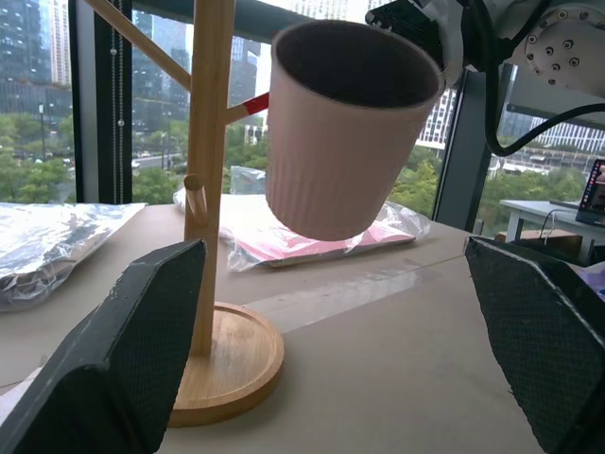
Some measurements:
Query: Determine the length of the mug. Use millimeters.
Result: 116
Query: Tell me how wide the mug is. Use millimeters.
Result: 76
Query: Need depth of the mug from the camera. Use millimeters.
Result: 167
